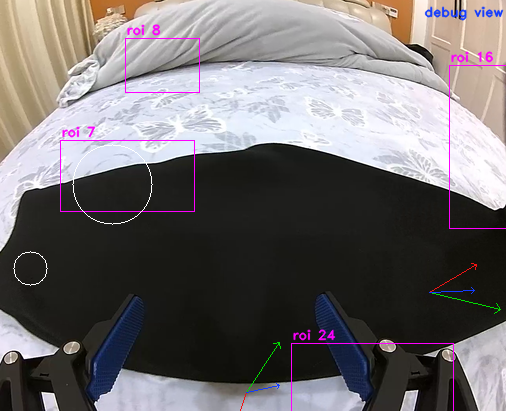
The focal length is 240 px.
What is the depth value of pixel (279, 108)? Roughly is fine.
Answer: 16 inches.
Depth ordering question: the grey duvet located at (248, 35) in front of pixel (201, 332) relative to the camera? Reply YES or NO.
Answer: NO.
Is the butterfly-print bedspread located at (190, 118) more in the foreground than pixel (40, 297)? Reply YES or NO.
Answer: NO.
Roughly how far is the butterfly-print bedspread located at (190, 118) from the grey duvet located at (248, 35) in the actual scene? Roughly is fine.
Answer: 19 inches.
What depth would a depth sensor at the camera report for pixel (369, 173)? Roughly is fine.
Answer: 10 inches.
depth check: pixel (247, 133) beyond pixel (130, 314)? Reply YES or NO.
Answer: YES.
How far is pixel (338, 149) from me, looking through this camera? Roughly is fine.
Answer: 12 inches.
